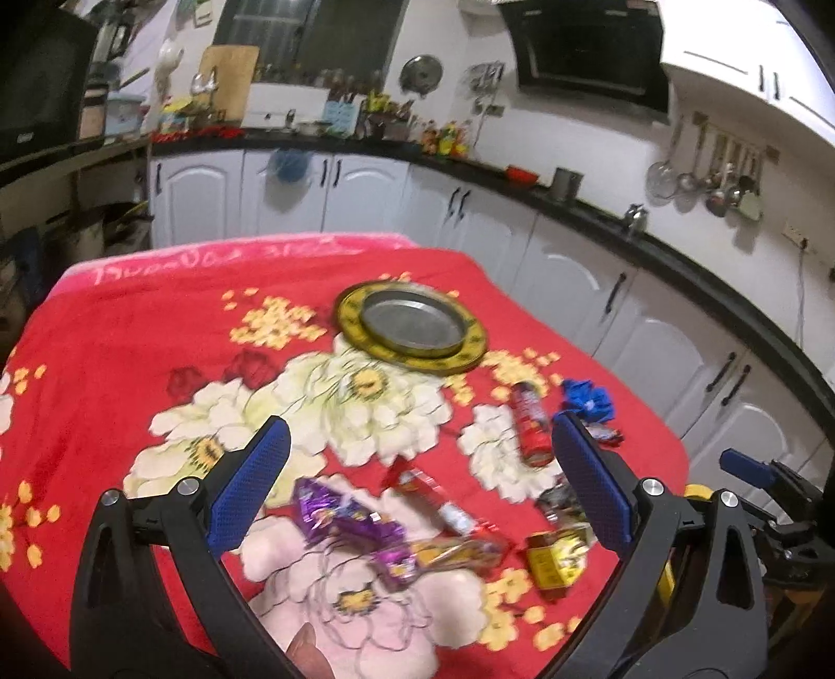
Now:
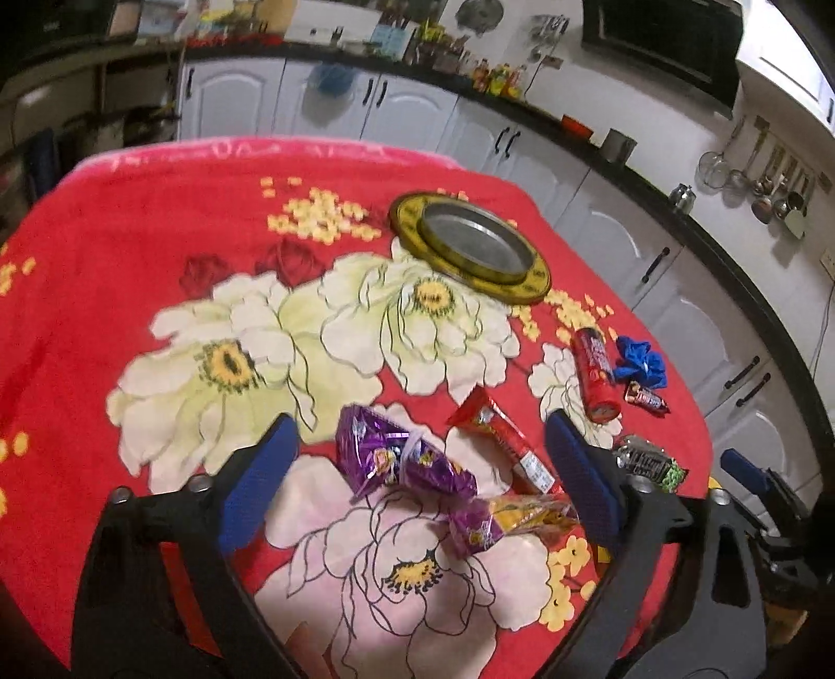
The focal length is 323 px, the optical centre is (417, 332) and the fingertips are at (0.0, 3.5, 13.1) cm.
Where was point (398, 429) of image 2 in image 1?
[336, 493]
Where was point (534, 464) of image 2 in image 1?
[453, 512]
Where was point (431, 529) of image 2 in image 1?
[369, 566]
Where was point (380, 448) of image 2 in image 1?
[321, 508]
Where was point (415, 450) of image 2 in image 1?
[347, 508]
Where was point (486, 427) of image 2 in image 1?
[409, 487]
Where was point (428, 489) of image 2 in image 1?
[362, 536]
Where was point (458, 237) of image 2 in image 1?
[396, 322]
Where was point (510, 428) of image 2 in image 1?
[427, 486]
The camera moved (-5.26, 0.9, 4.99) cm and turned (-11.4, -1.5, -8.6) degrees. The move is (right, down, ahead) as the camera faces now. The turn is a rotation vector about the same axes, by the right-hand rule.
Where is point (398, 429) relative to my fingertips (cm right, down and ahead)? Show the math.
Match in image 1: (336, 493)
Lens distortion: too large to triangulate
Depth by eye ≈ 15.9 cm
Right of the camera = (x − centre x) × depth / focal length = (398 − 417) × 15.9 / 323 = -0.9 cm
Down from the camera = (y − centre y) × depth / focal length = (429 − 332) × 15.9 / 323 = 4.8 cm
From the fingertips = (right, down, depth) − fingertips = (-0.9, 4.8, 15.9) − (0.0, 3.5, 13.1) = (-0.9, 1.3, 2.8) cm
If I closed now, would that point be between the fingertips? no
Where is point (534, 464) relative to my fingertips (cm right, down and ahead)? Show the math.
Match in image 1: (453, 512)
Lens distortion: too large to triangulate
Depth by eye ≈ 16.4 cm
Right of the camera ≈ 6.7 cm
Down from the camera ≈ 7.5 cm
From the fingertips = (right, down, depth) − fingertips = (6.7, 7.5, 16.4) − (0.0, 3.5, 13.1) = (6.7, 4.0, 3.3) cm
If I closed now, would that point be between the fingertips? no
